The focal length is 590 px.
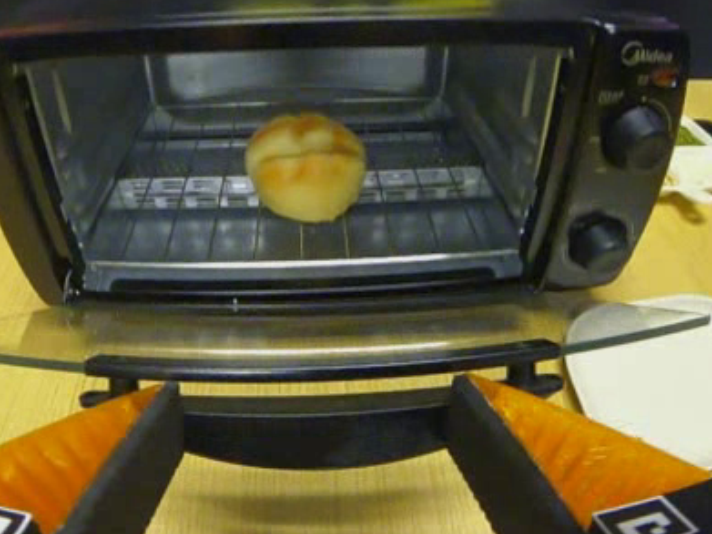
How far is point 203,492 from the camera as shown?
9.68 inches

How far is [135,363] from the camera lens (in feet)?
0.51

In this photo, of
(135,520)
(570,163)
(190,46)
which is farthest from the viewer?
(570,163)

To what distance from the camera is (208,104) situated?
0.43 meters

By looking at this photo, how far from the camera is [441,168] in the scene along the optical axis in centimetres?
37.5

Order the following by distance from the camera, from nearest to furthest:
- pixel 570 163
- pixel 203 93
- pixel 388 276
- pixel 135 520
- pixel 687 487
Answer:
pixel 687 487
pixel 135 520
pixel 570 163
pixel 388 276
pixel 203 93

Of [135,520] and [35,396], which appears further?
[35,396]

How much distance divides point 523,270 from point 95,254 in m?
0.24

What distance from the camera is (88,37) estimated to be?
193 mm

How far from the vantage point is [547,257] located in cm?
29.9

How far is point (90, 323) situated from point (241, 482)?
0.14 meters

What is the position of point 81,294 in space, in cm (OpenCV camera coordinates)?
(-15.1, 2.3, 30.1)

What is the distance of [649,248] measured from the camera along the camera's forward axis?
0.37 metres

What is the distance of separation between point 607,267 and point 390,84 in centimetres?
24.9

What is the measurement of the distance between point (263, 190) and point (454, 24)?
0.15 meters

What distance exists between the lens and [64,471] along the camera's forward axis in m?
0.10

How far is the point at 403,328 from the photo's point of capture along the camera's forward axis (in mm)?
320

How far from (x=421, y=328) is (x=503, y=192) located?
99mm

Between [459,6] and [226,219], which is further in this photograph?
[226,219]

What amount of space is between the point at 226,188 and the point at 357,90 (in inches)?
6.08

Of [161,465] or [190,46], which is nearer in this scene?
[161,465]

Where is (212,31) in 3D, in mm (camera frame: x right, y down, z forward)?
(-54, -98, 196)

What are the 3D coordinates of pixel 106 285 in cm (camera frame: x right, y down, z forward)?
(-13.5, 1.6, 30.0)
